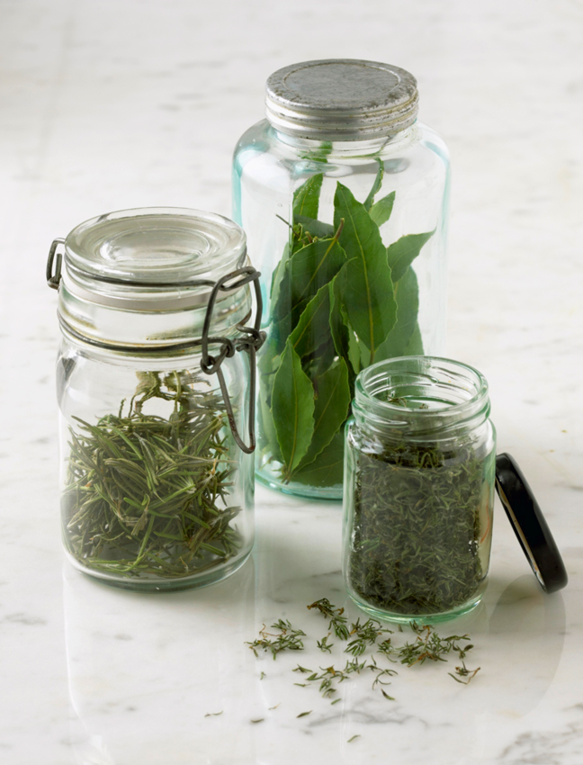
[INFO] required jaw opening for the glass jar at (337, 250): 84 mm
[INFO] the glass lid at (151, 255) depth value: 604 mm
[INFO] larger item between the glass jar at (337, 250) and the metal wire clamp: The glass jar
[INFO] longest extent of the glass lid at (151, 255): 71 mm
